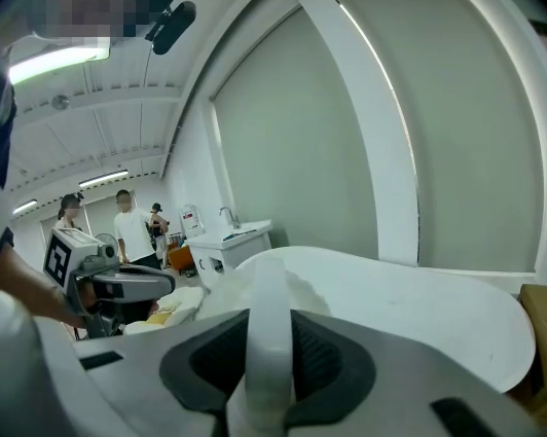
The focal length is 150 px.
> How far does the camera sit from point (283, 214)?
1) 2705 mm
2) 1338 mm
2) 1338 mm
> How far does the camera sit from point (372, 261)?
1) 2345 mm
2) 1287 mm
3) 706 mm
3) 706 mm
> How far does the camera sit from point (240, 259)?
1) 626 mm
2) 1079 mm
2) 1079 mm
> How far does the camera sit from point (246, 243)?
1) 559 mm
2) 1108 mm
2) 1108 mm
> How far does the camera sit from point (317, 238)?
1) 1150 mm
2) 479 mm
3) 742 mm
4) 309 mm
1) 1150 mm
